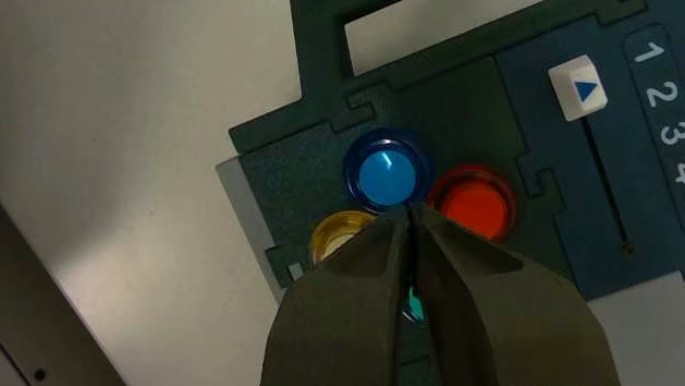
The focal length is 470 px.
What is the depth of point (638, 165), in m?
0.164
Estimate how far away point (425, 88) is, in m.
0.165
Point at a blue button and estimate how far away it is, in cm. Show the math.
Location: (387, 182)
Endpoints: (358, 178), (416, 178)
Apparent size = 416 - 358 = 58 px
Physical size: about 2.0 cm
Distance from the camera = focal length * physical size / apparent size = 470 * 2.0 / 58 = 16.2 cm
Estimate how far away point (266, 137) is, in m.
0.172
